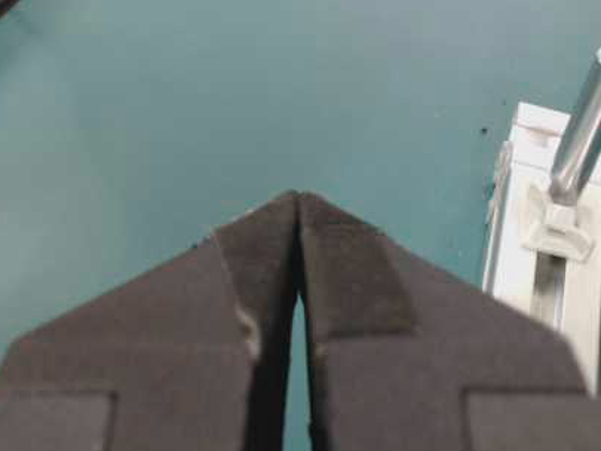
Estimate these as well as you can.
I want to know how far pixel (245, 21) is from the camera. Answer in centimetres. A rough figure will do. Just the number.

36

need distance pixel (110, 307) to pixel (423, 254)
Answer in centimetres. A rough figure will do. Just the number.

22

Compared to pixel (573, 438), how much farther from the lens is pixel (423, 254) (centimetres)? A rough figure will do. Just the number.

23

